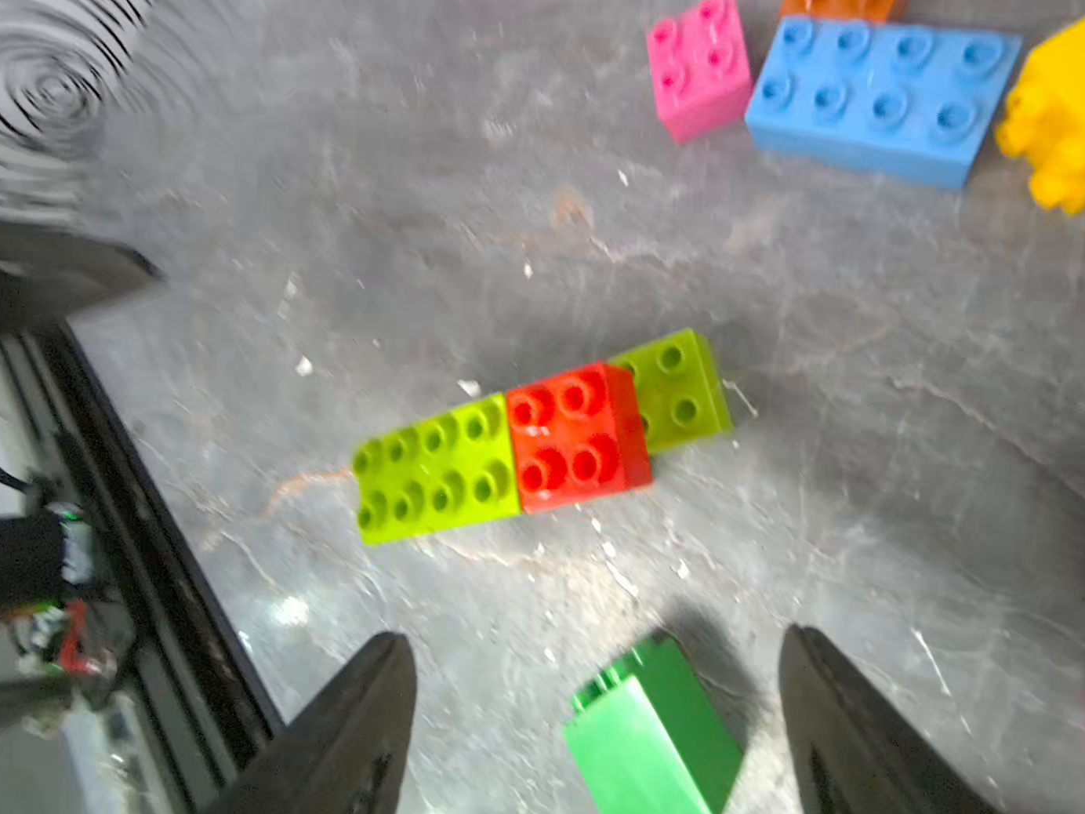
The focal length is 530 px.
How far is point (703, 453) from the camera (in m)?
0.179
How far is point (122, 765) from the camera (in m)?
0.315
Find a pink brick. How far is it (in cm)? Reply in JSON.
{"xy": [696, 45], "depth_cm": 17.6}
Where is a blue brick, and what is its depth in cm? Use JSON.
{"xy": [873, 97], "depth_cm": 14.4}
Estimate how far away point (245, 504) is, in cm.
29.5
